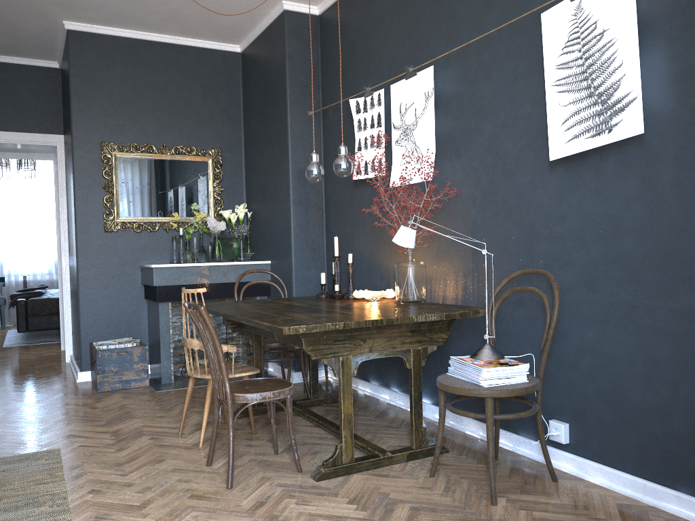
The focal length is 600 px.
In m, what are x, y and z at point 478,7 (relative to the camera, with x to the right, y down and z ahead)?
(0.69, -1.39, 3.18)

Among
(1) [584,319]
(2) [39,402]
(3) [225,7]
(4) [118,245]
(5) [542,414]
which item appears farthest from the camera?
(4) [118,245]

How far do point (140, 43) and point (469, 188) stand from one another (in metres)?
3.53

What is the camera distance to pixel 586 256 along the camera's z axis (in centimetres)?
262

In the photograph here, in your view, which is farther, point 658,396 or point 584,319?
point 584,319

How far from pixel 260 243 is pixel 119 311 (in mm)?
1358

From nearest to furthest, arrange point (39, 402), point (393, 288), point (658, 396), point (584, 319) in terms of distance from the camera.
point (658, 396) → point (584, 319) → point (393, 288) → point (39, 402)

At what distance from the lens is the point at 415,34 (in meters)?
3.69

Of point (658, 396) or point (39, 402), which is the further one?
point (39, 402)

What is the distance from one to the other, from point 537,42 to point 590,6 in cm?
39

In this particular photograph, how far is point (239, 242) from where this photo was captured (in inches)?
209

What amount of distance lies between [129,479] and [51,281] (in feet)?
27.2

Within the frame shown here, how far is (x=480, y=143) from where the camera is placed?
3.20 m

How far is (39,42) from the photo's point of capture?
5.43 meters

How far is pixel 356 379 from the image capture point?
14.7 feet

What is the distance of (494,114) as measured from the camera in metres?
3.10

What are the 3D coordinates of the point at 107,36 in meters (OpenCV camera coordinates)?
(-2.06, -2.00, 5.15)

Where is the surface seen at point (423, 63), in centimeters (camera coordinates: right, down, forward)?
(46, -125, 364)

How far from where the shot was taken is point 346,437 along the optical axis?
2.77 m

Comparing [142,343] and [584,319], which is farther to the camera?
[142,343]

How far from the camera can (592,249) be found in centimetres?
259

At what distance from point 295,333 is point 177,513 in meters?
0.85

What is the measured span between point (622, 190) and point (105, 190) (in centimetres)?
420
